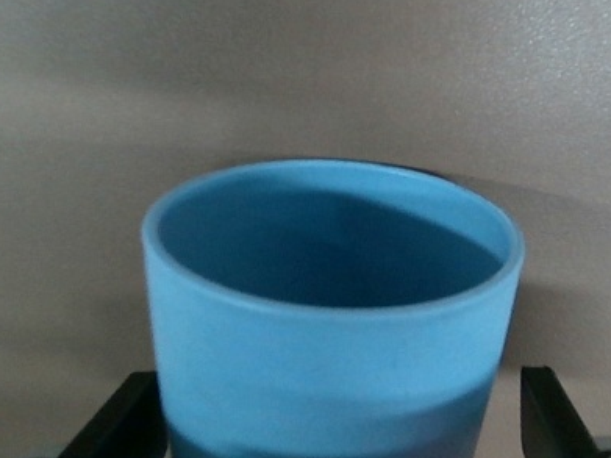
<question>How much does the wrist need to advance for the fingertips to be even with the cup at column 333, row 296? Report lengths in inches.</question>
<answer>0.3</answer>
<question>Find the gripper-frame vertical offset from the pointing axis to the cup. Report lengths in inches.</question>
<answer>0.8 up</answer>
